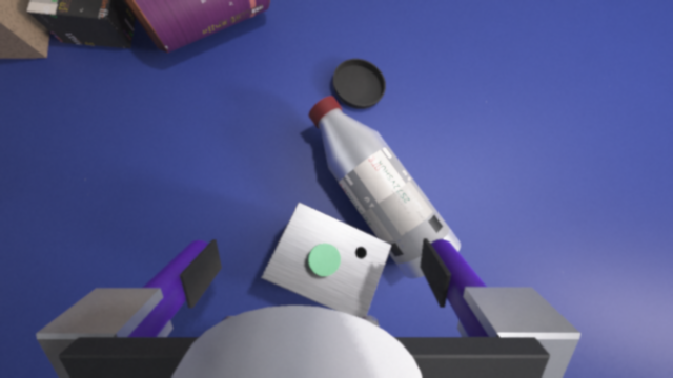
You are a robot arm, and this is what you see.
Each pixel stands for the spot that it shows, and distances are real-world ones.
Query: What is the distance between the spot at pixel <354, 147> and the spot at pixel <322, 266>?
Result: 10 cm.
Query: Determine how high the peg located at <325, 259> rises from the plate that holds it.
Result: 1 cm.
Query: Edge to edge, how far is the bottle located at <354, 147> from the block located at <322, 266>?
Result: 1 cm.
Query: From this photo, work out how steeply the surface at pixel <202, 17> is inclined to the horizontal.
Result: 82 degrees.
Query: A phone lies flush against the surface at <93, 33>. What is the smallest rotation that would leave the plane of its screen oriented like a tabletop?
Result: 90 degrees.
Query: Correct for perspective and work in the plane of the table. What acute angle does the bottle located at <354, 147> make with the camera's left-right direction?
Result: 54 degrees.
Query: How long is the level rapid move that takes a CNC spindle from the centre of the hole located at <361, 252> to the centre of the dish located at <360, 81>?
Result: 18 cm.
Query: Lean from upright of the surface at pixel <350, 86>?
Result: 90 degrees.
